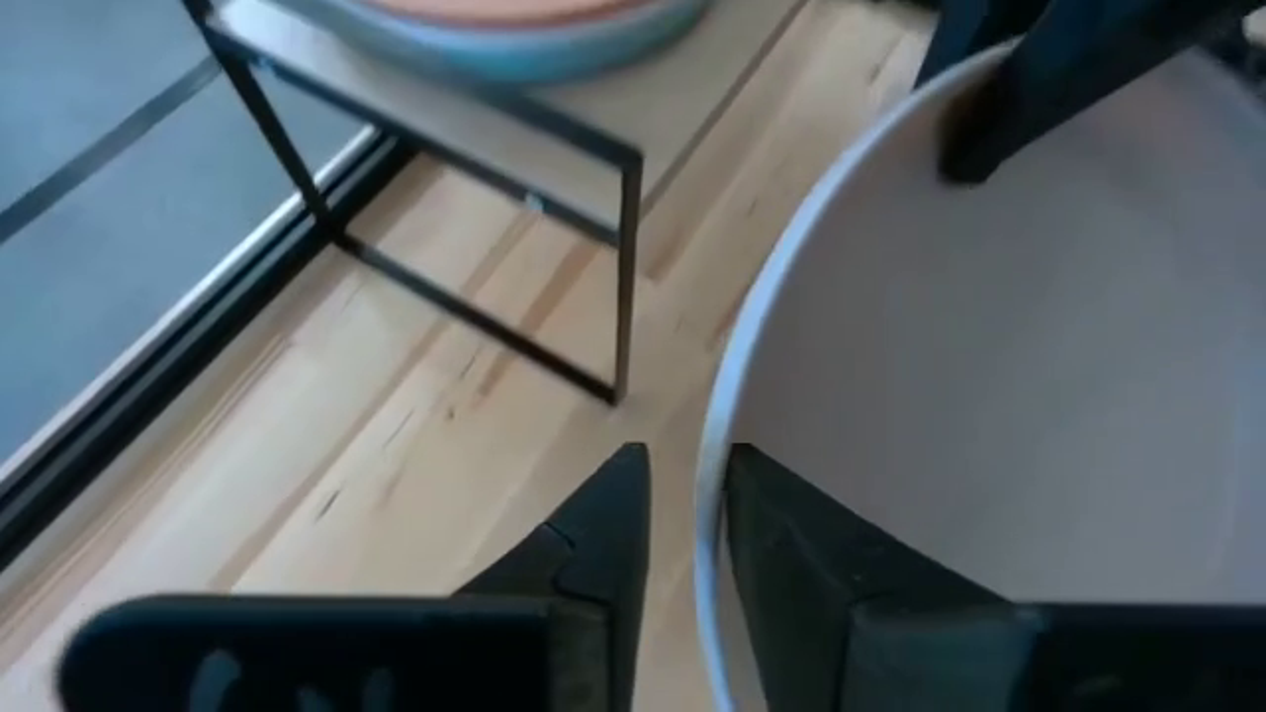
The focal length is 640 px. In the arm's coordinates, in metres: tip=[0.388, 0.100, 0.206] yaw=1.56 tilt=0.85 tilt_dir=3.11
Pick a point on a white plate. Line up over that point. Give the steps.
White plate: at (995, 358)
Spot straight below the gripper: (652, 625)
Offset right in the image ≈ 0.076 m
Offset up in the image ≈ 0.038 m
Image right, in the arm's axes = (cos(yaw), sin(yaw)) = (cos(1.56), sin(1.56)) = (0.011, 1.000)
Image up, in the arm's axes = (-sin(yaw), cos(yaw)) = (-1.000, 0.011)
Move = offset right × image right + offset up × image up = 0.076 × (0.011, 1.000) + 0.038 × (-1.000, 0.011) = (-0.037, 0.076) m
Target = tip + move = (0.388, 0.100) + (-0.037, 0.076) = (0.351, 0.176) m
Distance to move = √((-0.037)² + 0.076²) = 0.085 m
Lined up already (within 0.02 m)? 0.085 ≥ 0.02, so no
